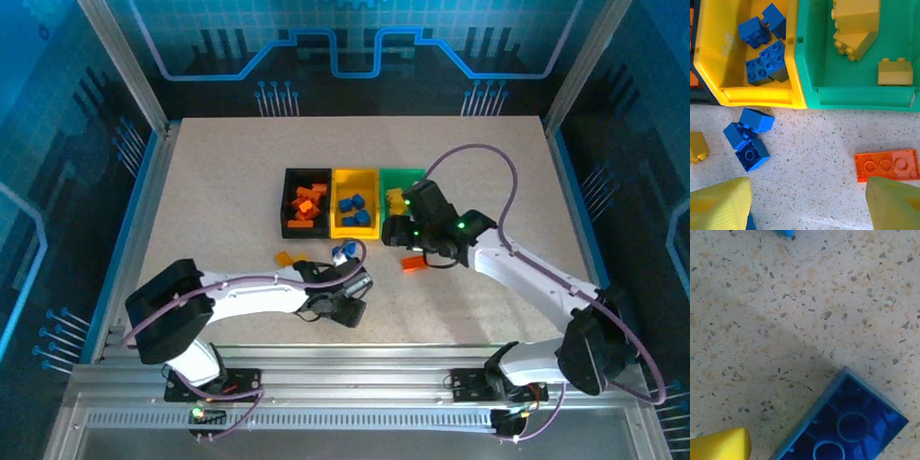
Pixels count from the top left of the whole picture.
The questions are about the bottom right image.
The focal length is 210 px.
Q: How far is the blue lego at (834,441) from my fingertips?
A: 0.5 cm
